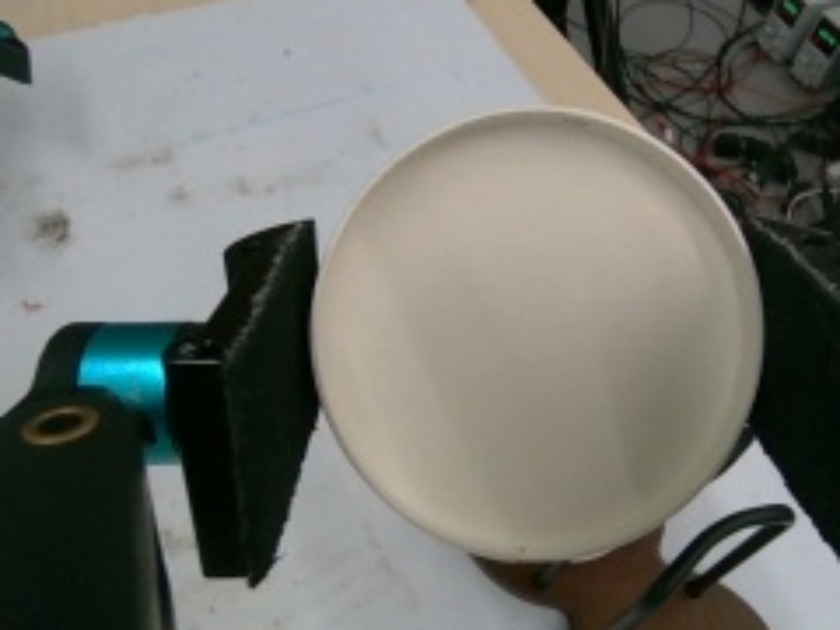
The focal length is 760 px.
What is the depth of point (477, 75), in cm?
56.2
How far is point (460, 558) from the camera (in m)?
0.368
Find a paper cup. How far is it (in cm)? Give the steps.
Pixel: (537, 327)
Edge pixels: (371, 480), (708, 185)
Apparent span = sqrt((708 - 371)^2 + (480 - 185)^2) = 448 px
Real span ≈ 5.6 cm
Distance = focal length * real span / apparent span = 760 * 5.6 / 448 = 9.5 cm
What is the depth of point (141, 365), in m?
0.082
